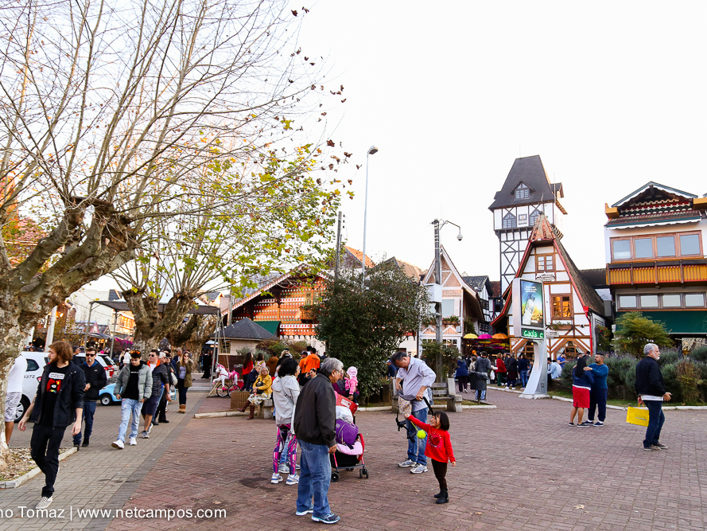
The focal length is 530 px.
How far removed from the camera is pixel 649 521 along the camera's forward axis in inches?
202

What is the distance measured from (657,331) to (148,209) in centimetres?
2501

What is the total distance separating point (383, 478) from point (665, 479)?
3.60 meters

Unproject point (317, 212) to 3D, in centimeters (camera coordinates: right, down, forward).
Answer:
(-70, -103, 1013)

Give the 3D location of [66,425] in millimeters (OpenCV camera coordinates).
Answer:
(-3044, 1694, 5481)

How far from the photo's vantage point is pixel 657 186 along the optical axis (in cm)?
3365

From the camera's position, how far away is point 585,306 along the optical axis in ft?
107

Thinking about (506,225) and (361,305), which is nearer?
(361,305)

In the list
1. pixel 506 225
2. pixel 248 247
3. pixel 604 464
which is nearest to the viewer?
pixel 604 464

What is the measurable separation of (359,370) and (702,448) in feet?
29.3

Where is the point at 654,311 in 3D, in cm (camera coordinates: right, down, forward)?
(1858, 285, 3316)

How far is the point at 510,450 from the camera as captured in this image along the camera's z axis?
29.5ft

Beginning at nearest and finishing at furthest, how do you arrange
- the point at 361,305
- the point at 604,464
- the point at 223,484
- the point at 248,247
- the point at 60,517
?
the point at 60,517
the point at 223,484
the point at 604,464
the point at 248,247
the point at 361,305

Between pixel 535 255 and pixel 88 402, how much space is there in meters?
31.5

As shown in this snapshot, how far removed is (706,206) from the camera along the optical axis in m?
32.2

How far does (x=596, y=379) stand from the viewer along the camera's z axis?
12.1 m

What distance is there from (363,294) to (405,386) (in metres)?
9.07

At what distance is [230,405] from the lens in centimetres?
1558

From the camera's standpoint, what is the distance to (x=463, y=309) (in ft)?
136

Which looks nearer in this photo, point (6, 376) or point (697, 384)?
point (6, 376)

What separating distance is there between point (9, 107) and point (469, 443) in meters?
8.96

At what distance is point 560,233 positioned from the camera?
171 feet
